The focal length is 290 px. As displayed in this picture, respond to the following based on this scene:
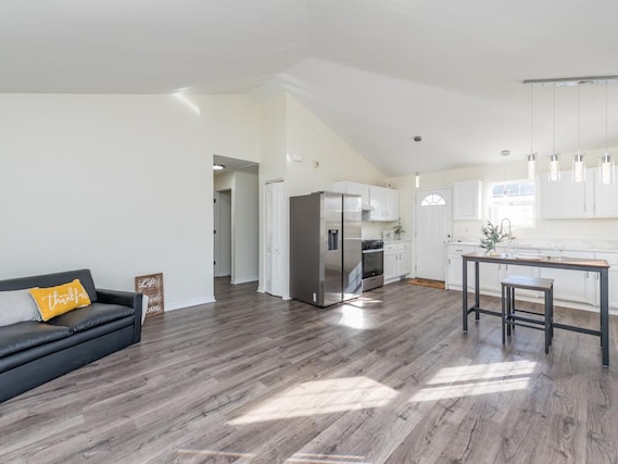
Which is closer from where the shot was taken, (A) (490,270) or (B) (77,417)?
(B) (77,417)

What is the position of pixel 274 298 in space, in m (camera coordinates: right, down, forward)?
(-0.63, 1.21, 5.38)

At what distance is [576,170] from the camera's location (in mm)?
2799

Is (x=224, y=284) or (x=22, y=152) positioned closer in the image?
(x=22, y=152)

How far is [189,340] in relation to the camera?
3442mm

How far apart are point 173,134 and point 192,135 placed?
0.31 meters

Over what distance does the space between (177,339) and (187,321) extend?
677 millimetres

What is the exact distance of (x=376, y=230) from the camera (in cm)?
720

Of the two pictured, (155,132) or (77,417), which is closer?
(77,417)

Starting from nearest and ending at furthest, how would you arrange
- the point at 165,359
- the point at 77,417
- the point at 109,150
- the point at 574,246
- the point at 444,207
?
the point at 77,417 < the point at 165,359 < the point at 109,150 < the point at 574,246 < the point at 444,207

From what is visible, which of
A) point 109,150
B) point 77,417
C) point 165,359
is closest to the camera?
point 77,417

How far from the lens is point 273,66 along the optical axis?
4.31 metres

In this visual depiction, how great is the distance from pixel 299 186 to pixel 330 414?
4.05 m

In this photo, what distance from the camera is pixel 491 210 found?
5951 millimetres

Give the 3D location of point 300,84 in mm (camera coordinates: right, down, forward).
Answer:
(-142, -2492, 4963)

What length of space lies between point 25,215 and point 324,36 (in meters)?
4.06

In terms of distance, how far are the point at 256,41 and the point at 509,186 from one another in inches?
208

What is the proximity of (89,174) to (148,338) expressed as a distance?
2255 mm

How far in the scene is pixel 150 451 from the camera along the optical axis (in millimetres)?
1777

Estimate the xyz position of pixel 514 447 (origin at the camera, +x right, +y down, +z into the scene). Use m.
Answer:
(1.25, 1.30, 1.75)

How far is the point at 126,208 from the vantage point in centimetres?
421

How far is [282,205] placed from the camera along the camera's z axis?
5.35m

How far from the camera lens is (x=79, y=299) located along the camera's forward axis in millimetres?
3262
